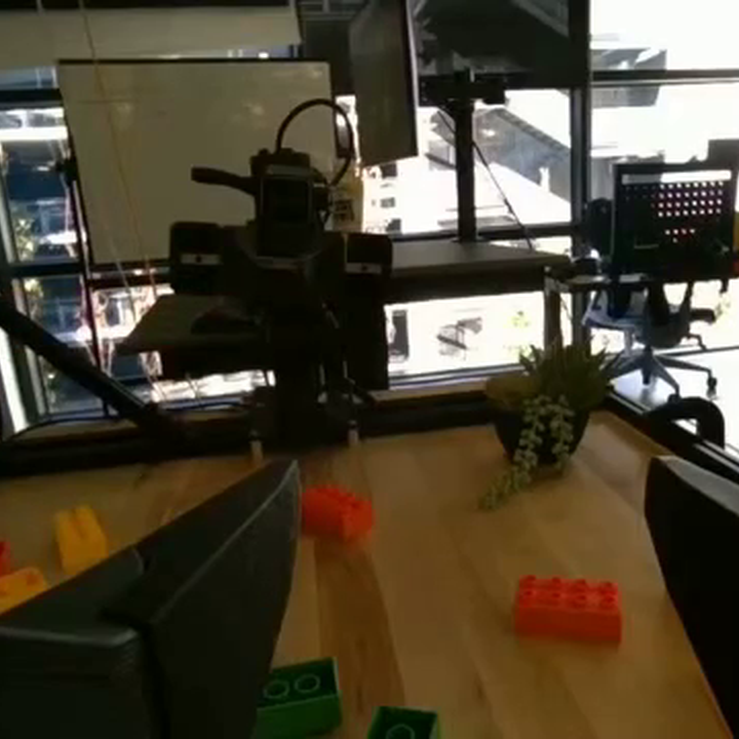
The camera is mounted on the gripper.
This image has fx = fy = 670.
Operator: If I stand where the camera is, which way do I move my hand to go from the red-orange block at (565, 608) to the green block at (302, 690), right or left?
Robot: Left.
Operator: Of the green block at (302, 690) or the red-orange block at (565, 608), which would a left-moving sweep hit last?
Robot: The green block.
